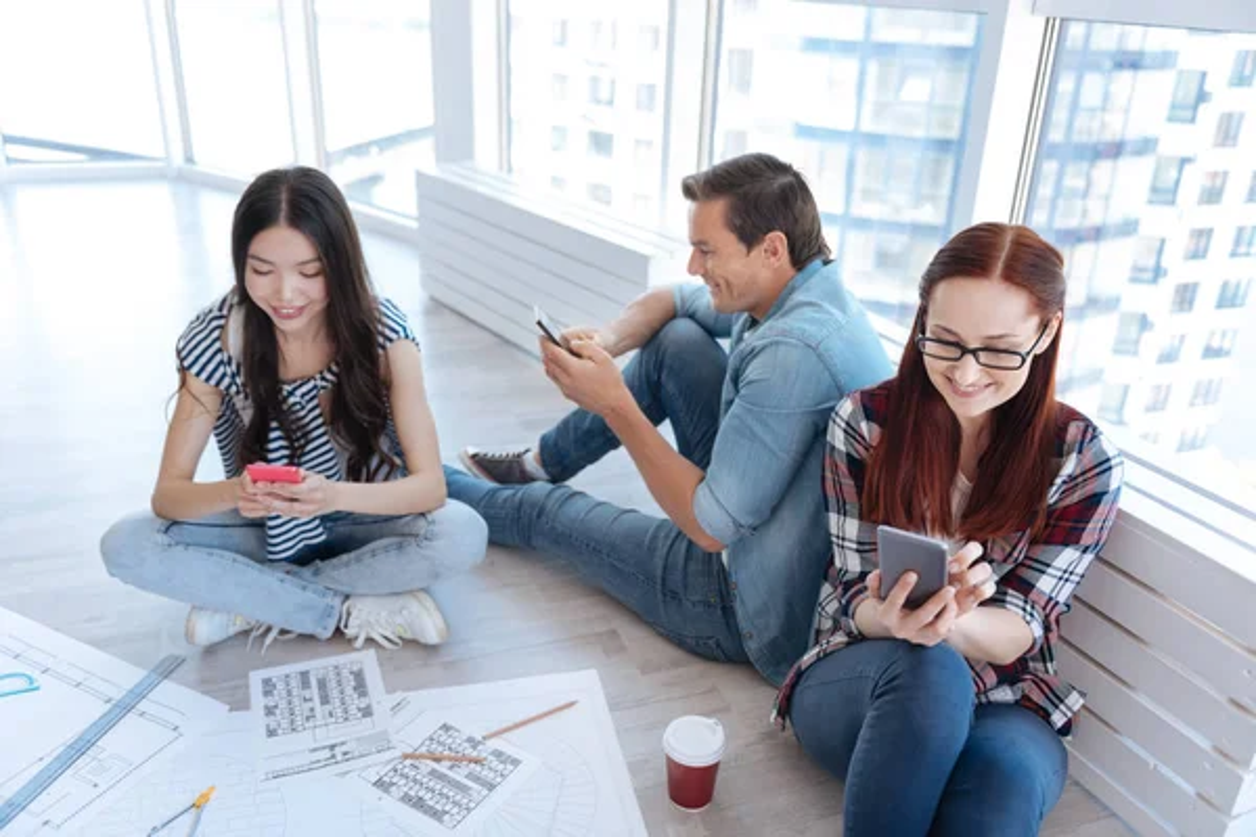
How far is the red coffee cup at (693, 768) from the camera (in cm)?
137.4
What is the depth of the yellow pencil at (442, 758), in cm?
143.7
